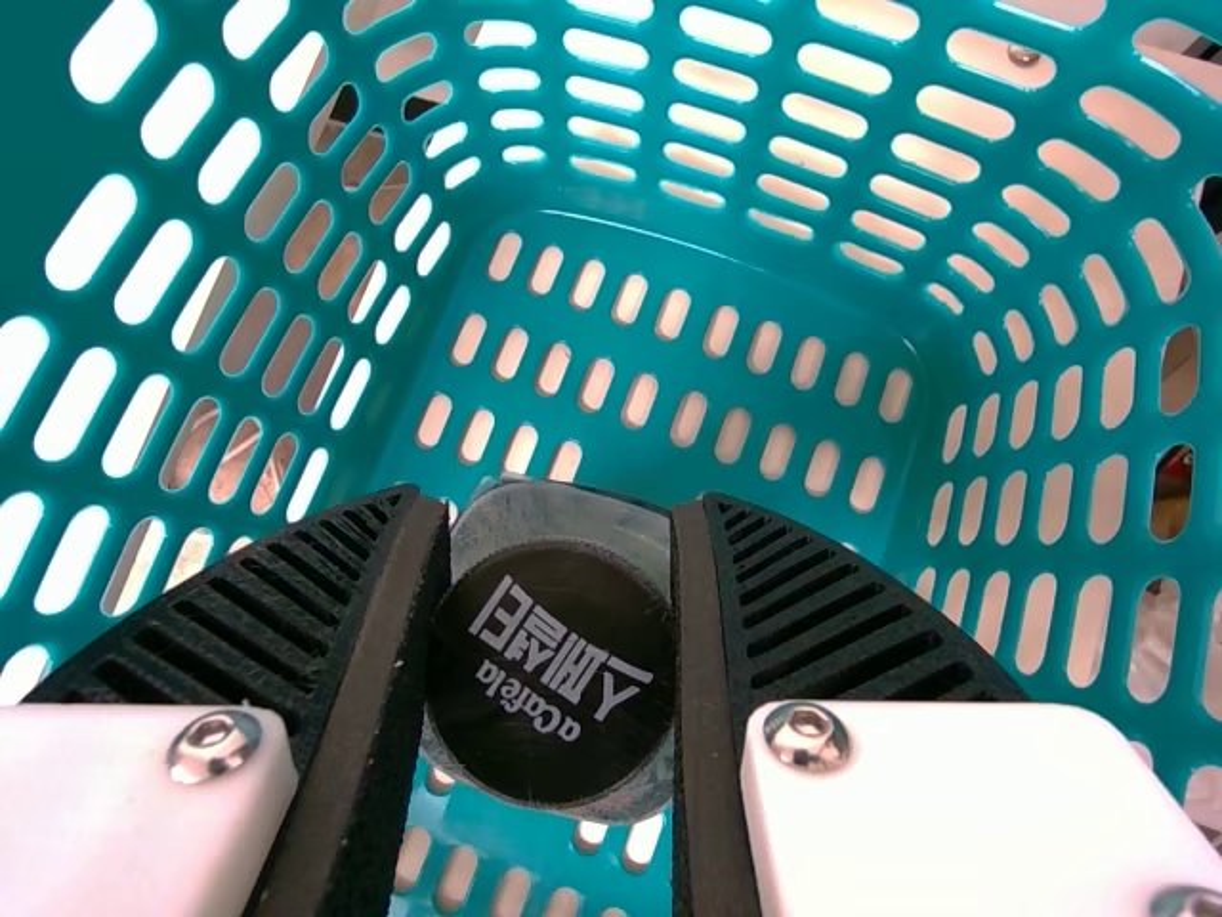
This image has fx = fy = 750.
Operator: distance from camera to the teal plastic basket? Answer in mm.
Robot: 262
